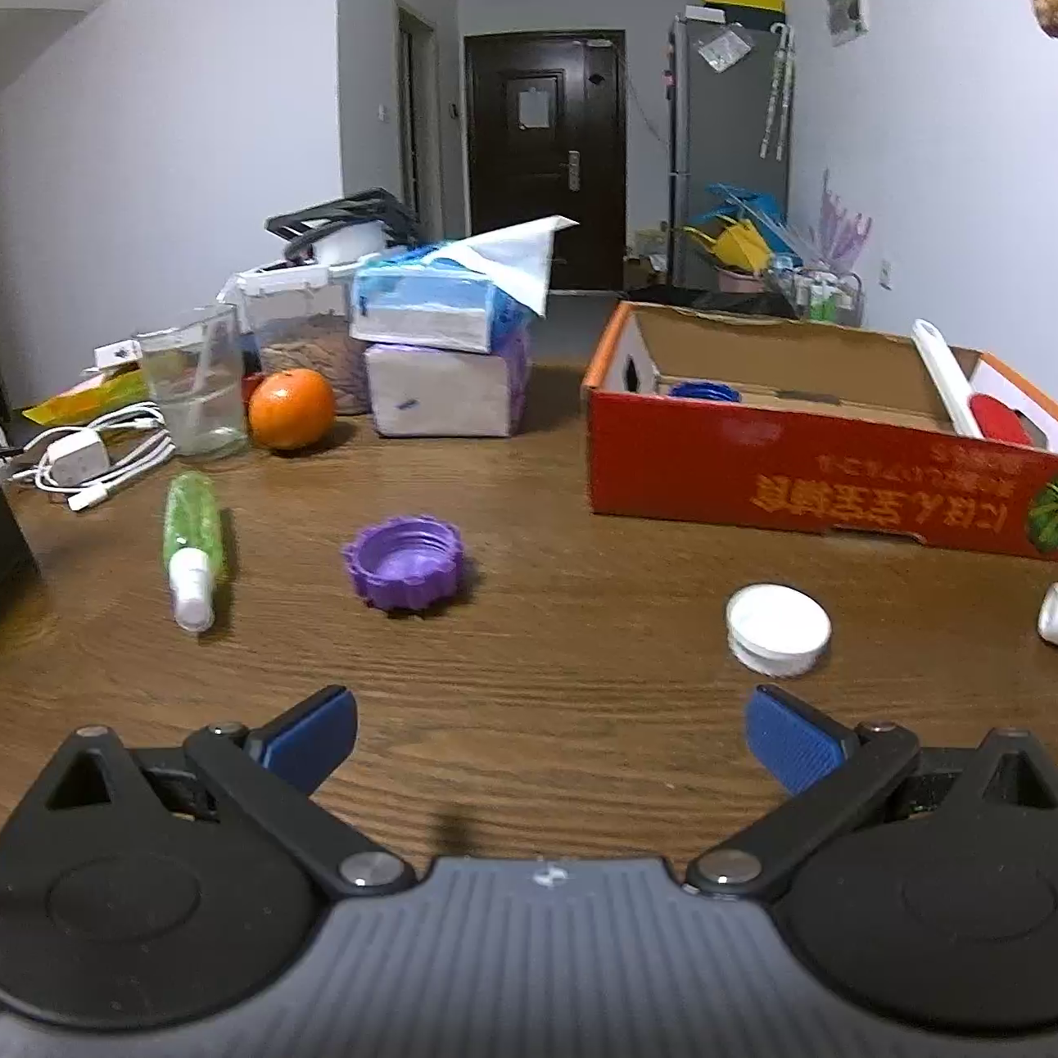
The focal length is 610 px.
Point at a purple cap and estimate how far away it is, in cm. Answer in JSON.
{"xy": [405, 561], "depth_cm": 27.7}
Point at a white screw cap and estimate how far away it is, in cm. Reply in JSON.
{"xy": [778, 630], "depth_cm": 22.8}
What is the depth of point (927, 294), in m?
1.31
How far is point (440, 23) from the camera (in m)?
2.96
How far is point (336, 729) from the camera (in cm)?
12.3
